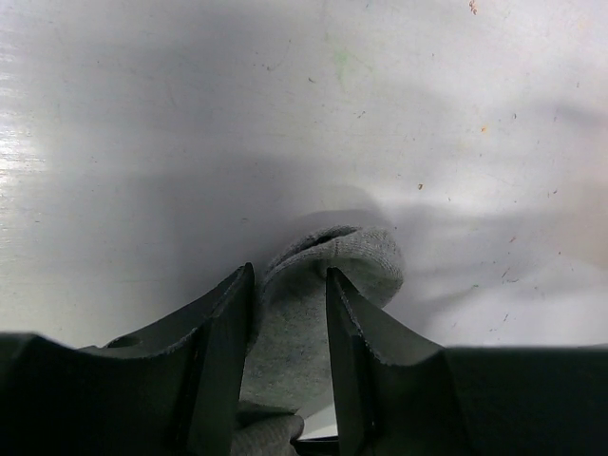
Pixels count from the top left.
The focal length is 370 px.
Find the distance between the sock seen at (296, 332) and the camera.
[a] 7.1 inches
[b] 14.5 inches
[a]
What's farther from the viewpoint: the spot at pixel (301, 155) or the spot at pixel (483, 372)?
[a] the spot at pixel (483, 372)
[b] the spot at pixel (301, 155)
[b]
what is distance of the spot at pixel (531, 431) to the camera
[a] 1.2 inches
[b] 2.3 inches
[a]
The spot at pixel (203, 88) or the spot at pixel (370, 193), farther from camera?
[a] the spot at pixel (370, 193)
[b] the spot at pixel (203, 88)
[a]
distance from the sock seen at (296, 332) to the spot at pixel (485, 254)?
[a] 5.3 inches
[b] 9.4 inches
[a]
